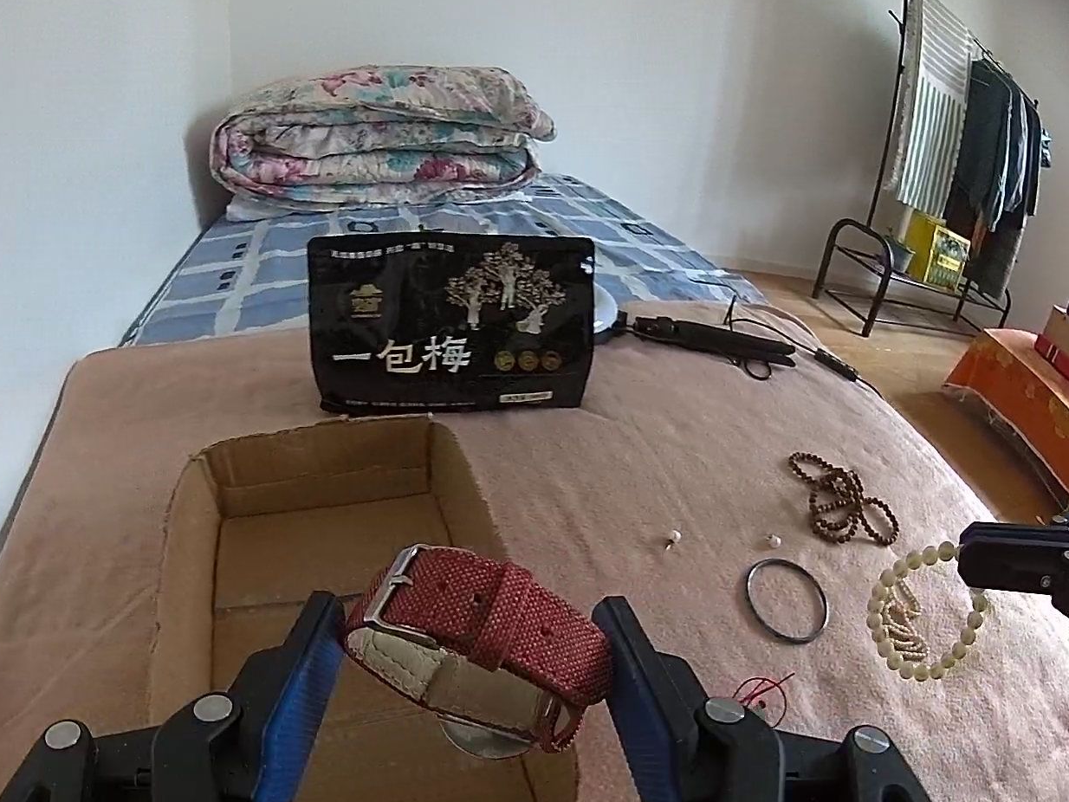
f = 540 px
Q1. Suppose the right side of the image were blacked out. Would the part of the cardboard box at (269, 518) be hidden?
A1. no

Q2. If the robot grabbed at the view's centre and missed the cardboard box at (269, 518), on which side of the cardboard box at (269, 518) did that attempt land, right or left?
A2. right

